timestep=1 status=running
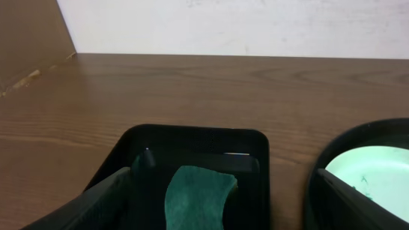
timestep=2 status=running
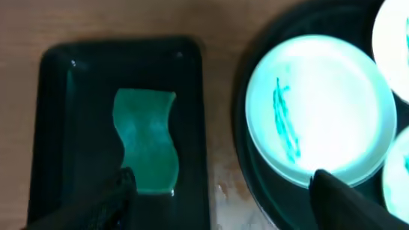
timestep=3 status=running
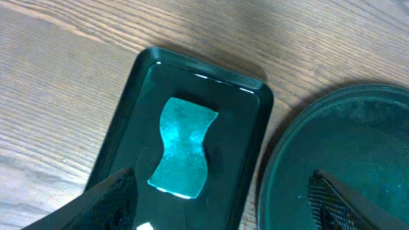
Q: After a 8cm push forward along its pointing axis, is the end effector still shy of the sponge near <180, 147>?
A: yes
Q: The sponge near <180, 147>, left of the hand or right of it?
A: The sponge near <180, 147> lies to the gripper's left.
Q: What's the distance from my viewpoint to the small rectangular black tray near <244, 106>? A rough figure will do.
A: From the lens, the small rectangular black tray near <244, 106> is about 35cm away.
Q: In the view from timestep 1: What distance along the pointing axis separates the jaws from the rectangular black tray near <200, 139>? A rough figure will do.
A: For the fingertips to be even with the rectangular black tray near <200, 139>, the arm must advance 20cm.
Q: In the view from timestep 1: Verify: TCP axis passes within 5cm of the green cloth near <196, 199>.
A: no
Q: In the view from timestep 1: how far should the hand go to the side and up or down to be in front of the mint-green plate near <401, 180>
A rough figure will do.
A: In its own frame, the gripper should go toward the mint-green plate near <401, 180> by 20cm to the right and 14cm down.
